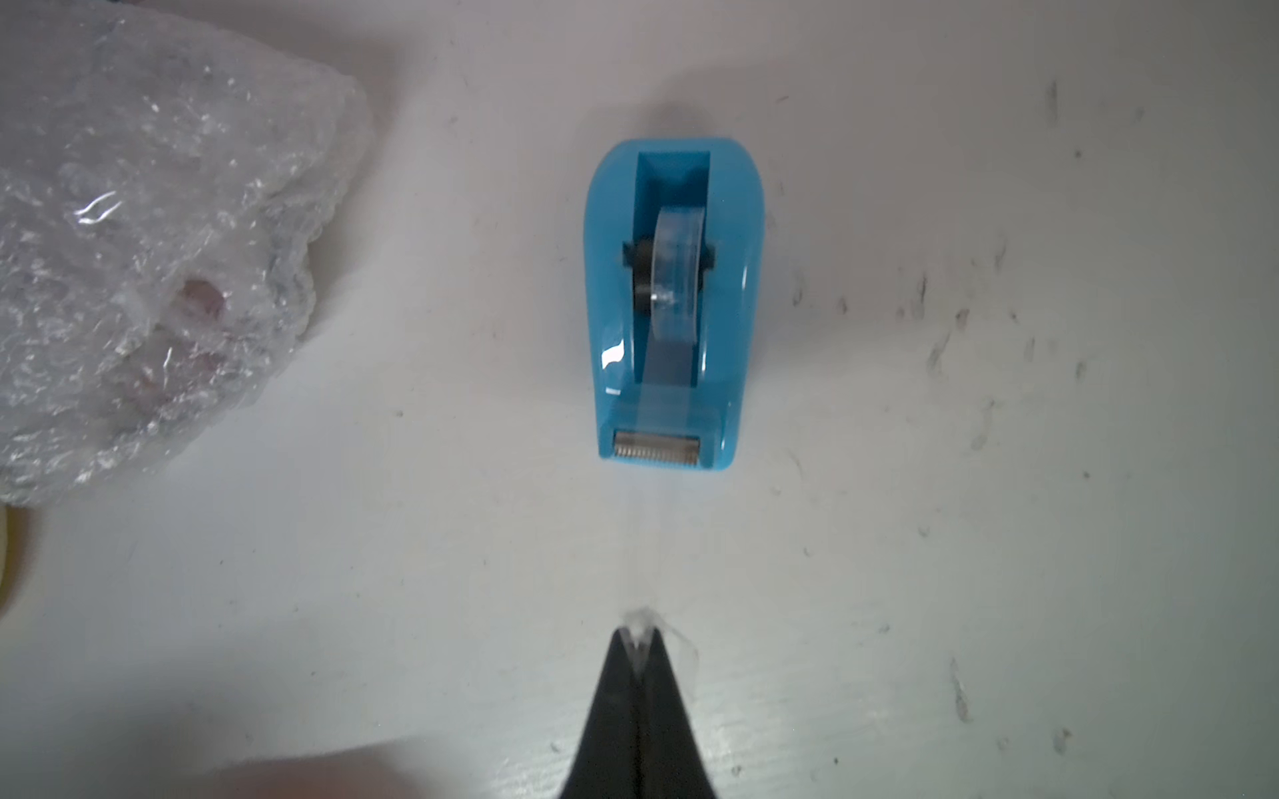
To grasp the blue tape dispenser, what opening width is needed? About 2.1 inches, judging by the image.
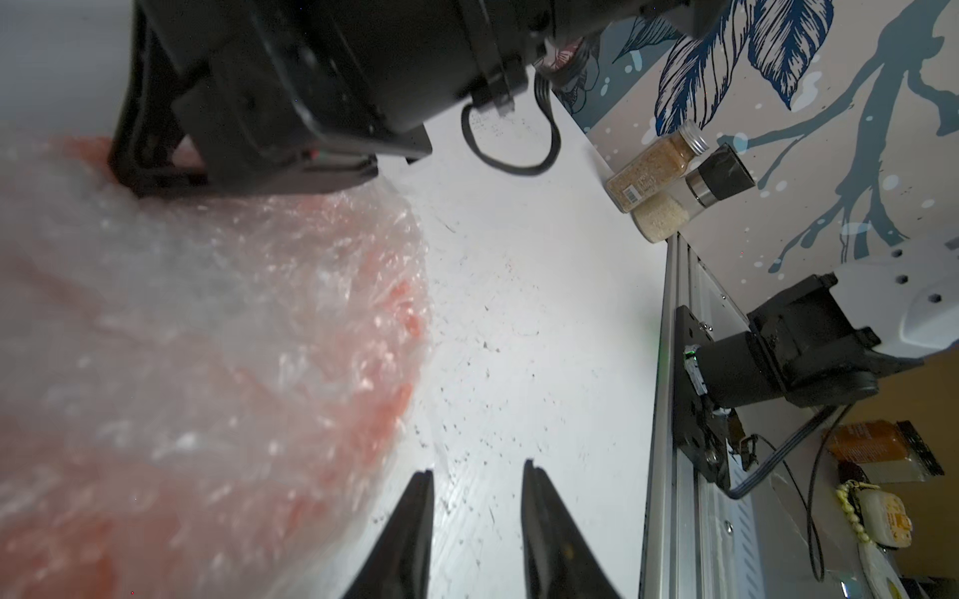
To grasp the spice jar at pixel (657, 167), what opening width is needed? About 1.9 inches, judging by the image.
